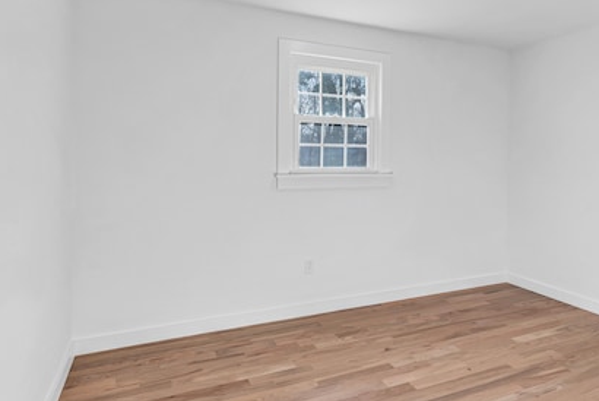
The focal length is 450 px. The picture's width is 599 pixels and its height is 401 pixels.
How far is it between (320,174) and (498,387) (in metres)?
2.03

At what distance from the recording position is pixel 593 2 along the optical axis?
3.03 m

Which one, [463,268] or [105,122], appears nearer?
[105,122]

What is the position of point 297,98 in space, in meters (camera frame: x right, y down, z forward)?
(0.00, -0.84, 3.73)

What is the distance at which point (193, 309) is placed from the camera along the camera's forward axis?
3450mm

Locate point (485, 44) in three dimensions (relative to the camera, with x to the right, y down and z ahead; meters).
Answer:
(1.85, -1.55, 4.28)

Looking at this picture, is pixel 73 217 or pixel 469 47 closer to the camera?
pixel 73 217

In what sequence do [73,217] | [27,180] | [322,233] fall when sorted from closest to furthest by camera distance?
[27,180]
[73,217]
[322,233]

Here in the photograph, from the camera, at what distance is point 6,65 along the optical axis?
66.1 inches

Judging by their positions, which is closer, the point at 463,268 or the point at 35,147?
the point at 35,147

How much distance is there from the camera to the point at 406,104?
406 cm

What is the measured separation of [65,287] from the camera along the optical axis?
2896 millimetres

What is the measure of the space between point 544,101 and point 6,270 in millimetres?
4253

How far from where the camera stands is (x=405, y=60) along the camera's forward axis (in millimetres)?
4025

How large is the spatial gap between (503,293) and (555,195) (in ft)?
3.48

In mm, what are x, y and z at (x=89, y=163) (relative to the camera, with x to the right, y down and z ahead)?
(-1369, -251, 3154)

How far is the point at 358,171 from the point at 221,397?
212 cm

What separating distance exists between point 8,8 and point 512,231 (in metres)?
4.42

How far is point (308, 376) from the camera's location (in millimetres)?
2731

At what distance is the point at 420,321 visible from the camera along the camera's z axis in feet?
11.7

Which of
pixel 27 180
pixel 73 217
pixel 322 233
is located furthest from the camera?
pixel 322 233

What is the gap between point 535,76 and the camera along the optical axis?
4.15 metres

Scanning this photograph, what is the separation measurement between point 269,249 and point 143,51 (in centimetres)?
169
